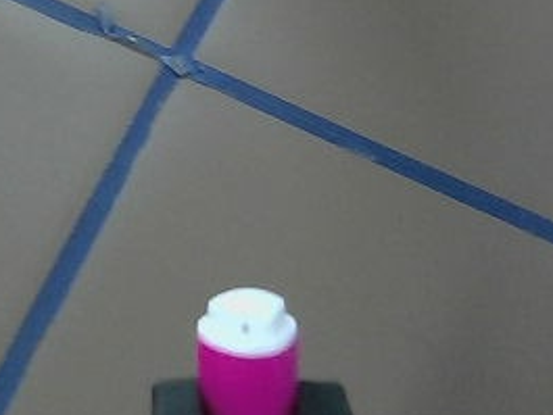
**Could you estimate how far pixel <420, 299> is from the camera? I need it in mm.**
397 mm

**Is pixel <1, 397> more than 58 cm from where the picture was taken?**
no

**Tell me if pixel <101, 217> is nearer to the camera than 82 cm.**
yes

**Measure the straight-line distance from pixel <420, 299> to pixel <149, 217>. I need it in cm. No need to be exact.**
11 cm

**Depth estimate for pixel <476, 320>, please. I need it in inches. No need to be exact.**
16 in

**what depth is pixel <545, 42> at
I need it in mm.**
467 mm

